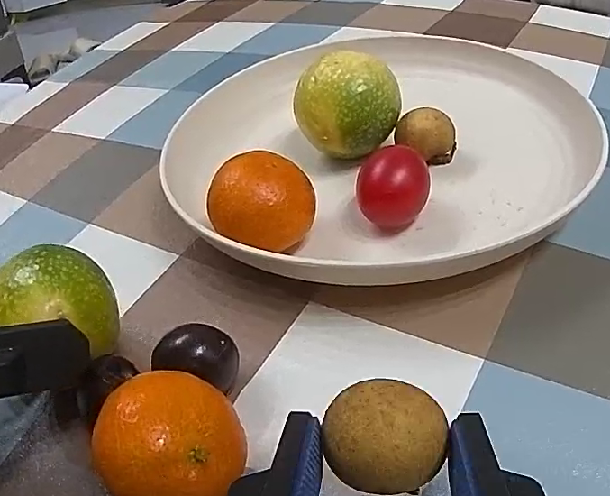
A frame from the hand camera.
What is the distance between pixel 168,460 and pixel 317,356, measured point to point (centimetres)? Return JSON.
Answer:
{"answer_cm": 7.4}
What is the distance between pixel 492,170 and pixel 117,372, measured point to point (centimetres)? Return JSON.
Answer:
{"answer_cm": 18.1}
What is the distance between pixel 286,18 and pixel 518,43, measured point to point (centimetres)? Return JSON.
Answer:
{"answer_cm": 20.4}
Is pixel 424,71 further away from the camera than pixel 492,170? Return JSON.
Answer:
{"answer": true}
